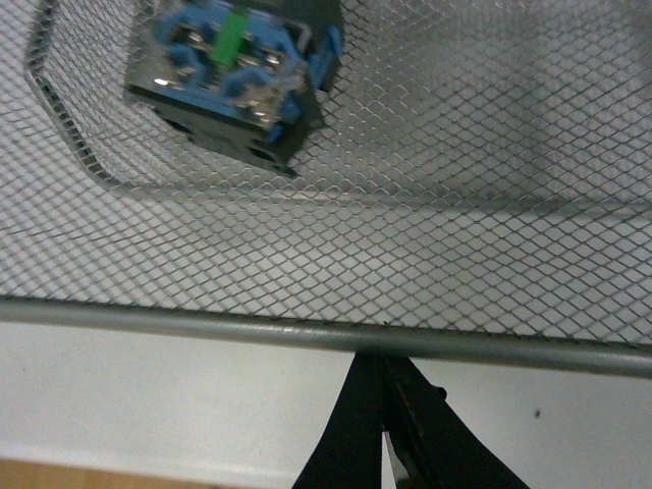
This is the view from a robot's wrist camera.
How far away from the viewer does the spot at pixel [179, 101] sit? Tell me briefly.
I'd estimate 91 mm.
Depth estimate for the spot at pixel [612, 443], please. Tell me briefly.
Close to 153 mm.
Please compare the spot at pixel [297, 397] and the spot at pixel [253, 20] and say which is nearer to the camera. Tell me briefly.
The spot at pixel [253, 20] is closer to the camera.
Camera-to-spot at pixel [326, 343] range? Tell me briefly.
That's 86 mm.
